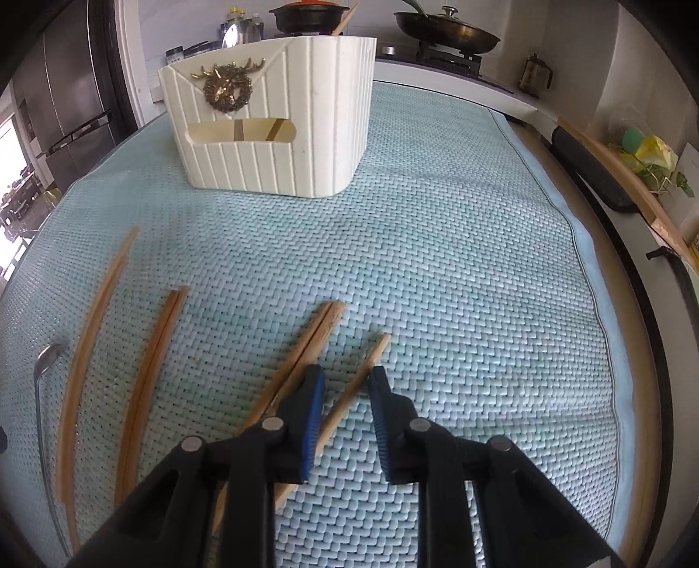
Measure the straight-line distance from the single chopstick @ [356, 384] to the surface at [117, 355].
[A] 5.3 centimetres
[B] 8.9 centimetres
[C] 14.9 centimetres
[C]
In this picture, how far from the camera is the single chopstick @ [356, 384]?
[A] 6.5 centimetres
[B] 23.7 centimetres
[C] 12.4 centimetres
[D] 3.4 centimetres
[C]
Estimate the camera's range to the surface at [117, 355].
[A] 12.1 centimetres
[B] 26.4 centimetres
[A]
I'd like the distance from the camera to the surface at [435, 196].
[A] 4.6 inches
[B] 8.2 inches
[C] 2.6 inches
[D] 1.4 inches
[B]
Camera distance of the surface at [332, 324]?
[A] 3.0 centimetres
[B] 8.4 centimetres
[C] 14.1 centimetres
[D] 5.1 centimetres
[C]
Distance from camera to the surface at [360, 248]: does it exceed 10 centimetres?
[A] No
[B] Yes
[B]
